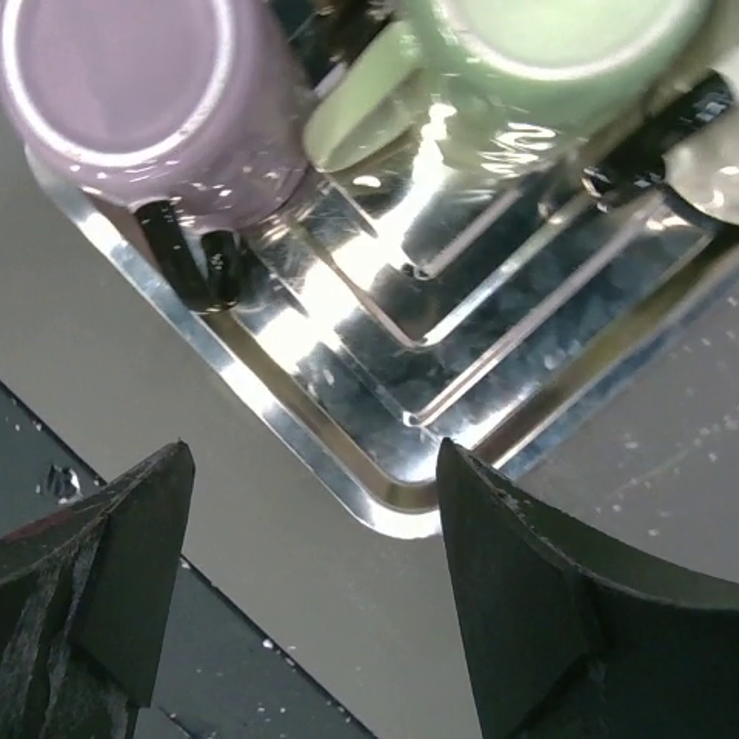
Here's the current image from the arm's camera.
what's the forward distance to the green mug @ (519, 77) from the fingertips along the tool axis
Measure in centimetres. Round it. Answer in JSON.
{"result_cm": 8}
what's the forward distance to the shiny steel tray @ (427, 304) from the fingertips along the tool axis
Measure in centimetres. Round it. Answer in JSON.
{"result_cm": 11}
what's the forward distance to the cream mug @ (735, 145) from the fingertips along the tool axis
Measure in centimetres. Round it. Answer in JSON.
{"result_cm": 9}
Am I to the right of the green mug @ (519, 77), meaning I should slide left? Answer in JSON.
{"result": false}
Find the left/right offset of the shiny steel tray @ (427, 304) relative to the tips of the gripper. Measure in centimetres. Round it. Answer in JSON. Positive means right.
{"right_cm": 5}
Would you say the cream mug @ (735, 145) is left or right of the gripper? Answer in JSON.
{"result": "right"}
